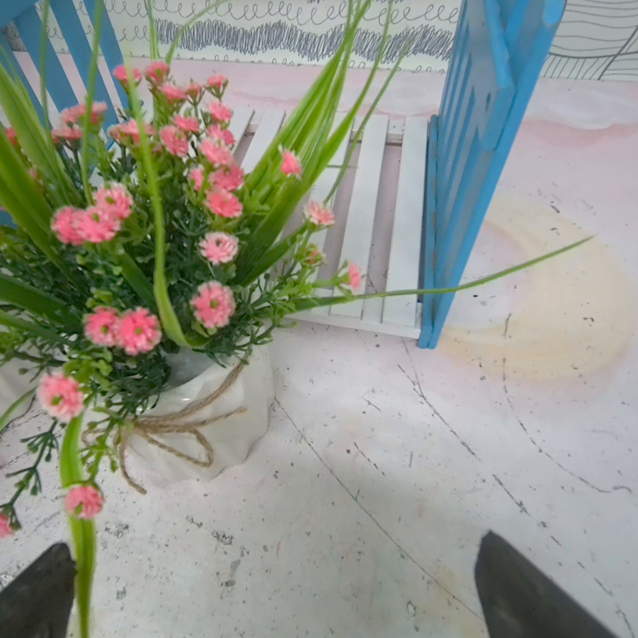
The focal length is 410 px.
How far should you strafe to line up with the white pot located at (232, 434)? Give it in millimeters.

19 to the left

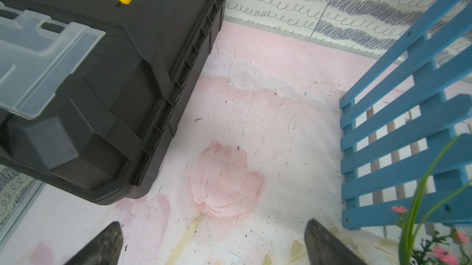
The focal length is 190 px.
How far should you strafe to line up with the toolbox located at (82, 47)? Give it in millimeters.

100 to the left

